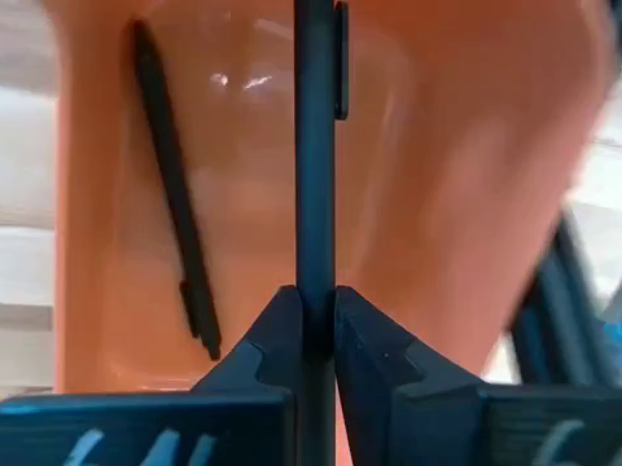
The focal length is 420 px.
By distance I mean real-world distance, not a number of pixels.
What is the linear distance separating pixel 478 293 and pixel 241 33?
0.132 meters

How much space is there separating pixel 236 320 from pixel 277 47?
0.417ft

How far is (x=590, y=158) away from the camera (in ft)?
0.806

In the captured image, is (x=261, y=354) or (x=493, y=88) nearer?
(x=261, y=354)

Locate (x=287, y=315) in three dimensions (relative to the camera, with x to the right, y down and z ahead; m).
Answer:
(-0.005, 0.017, 0.086)

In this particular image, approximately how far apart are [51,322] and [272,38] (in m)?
0.156

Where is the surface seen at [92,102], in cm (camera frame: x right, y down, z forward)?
(-7.3, -4.4, 13.5)

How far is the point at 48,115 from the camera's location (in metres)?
0.147

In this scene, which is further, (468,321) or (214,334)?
(214,334)

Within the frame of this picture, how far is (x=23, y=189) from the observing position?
154 millimetres

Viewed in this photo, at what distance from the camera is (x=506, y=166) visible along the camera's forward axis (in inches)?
5.87

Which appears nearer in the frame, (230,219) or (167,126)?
(167,126)

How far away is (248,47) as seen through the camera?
0.524 ft

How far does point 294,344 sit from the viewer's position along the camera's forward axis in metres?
0.073

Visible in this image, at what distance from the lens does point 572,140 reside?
12.8 cm

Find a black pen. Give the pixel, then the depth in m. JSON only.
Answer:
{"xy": [314, 154], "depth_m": 0.092}

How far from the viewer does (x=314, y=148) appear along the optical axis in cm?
9.2

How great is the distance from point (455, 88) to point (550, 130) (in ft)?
0.140
